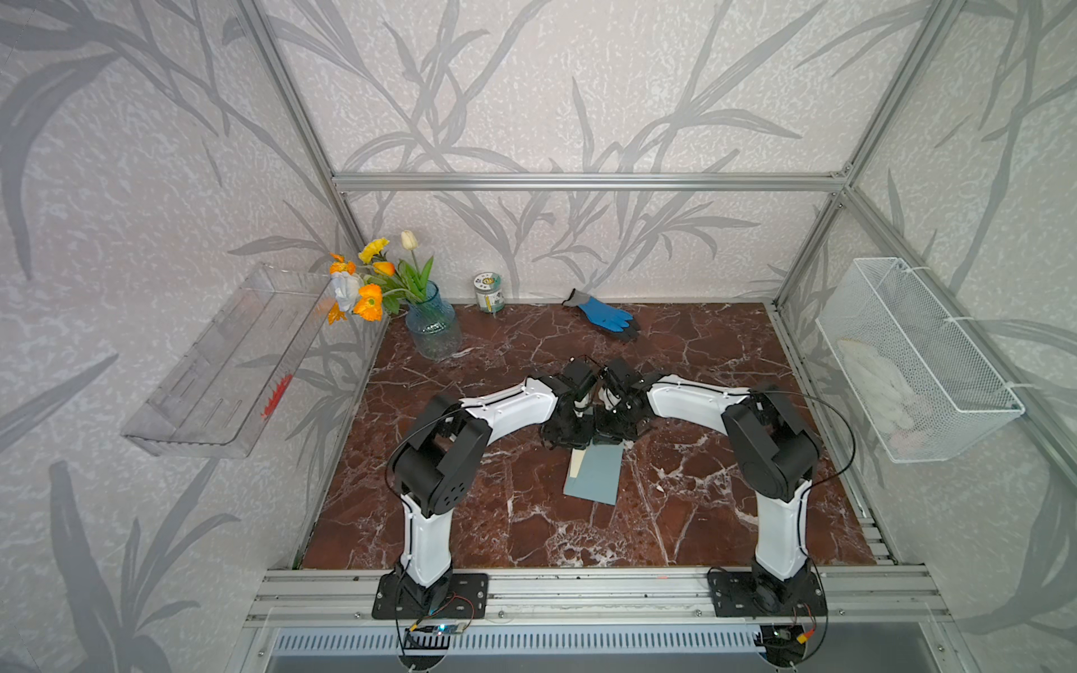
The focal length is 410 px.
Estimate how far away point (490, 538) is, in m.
0.82
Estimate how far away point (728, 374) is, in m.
1.07
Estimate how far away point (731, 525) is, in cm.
83.6
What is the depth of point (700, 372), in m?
1.07
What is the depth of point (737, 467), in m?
0.56
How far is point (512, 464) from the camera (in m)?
0.92
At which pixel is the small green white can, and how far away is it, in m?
(489, 295), 1.158 m
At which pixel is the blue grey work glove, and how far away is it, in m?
(599, 313), 1.176 m
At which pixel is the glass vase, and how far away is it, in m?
(432, 323), 1.018 m
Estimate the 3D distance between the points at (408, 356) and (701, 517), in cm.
81.3
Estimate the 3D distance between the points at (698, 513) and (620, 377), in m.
0.34
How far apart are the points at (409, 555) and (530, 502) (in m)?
0.30
